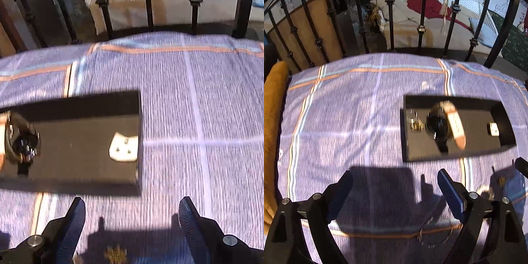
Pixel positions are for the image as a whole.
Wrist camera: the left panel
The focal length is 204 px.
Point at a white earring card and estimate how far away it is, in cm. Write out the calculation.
Location: (123, 147)
Edges: (110, 145), (137, 150)
Apparent size = sqrt((137 - 110)**2 + (150 - 145)**2) = 27 px
Physical size ~ 2.8 cm
Distance = focal length * physical size / apparent size = 204 * 2.8 / 27 = 21.2 cm
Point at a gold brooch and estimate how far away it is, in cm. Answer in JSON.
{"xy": [116, 256], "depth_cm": 15.8}
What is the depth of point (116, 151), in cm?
20.4
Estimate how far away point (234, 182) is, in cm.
17.5
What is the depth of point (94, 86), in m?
0.260
